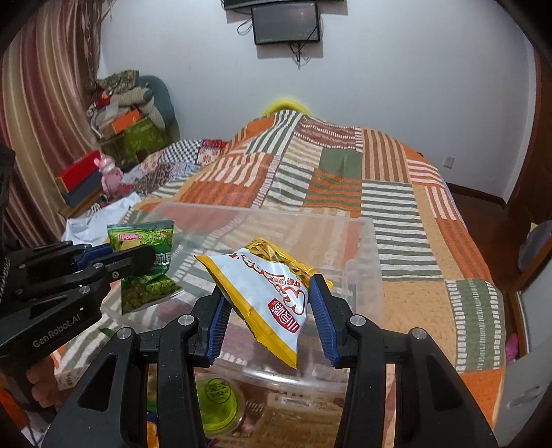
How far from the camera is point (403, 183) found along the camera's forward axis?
409mm

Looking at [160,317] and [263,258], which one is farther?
[160,317]

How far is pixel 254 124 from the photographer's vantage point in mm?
683

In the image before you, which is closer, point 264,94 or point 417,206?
point 417,206

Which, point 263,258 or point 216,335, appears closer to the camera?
point 216,335

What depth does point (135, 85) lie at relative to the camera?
115.6 cm

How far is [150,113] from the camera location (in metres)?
1.24

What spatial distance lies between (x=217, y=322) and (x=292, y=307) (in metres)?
0.04

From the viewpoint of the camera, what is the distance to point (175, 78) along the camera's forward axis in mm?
1214

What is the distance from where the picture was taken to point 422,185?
1.296 ft

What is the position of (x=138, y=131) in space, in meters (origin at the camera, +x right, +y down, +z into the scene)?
(-0.934, -0.698, 1.196)

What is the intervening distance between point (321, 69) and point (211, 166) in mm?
1063

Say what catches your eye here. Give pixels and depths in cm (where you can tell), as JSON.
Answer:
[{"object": "pink toy", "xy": [109, 172], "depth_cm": 78.7}, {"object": "patchwork quilt", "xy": [345, 179], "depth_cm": 46.1}, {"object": "dark screen", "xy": [286, 22]}]

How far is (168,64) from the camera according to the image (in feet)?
3.70

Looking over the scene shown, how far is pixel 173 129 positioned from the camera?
1.52 meters

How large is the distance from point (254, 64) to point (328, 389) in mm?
1531

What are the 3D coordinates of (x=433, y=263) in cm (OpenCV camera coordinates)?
(22.7, 4.8, 23.1)

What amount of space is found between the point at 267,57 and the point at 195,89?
23.22 inches
